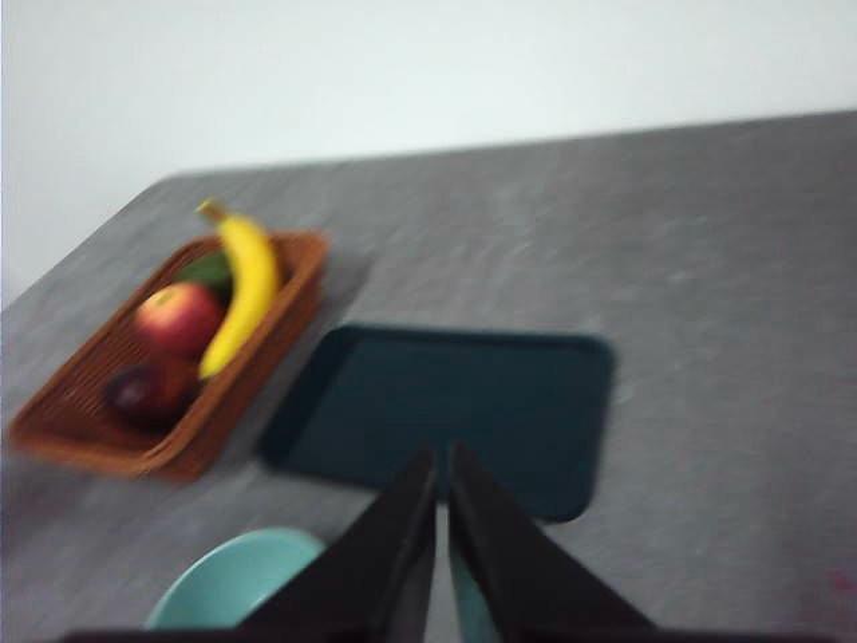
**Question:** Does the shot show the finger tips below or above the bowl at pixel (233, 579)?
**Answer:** Above.

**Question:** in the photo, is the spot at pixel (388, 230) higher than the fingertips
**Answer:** Yes.

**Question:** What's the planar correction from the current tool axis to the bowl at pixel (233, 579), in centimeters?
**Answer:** Left: 13 centimeters, down: 21 centimeters.

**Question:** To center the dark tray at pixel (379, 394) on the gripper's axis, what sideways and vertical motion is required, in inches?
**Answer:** Left: 2 inches, down: 7 inches.

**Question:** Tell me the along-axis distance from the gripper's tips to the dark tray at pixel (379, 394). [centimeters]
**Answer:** 34 centimeters.

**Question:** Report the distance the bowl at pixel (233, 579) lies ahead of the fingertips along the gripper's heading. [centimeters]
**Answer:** 19 centimeters.

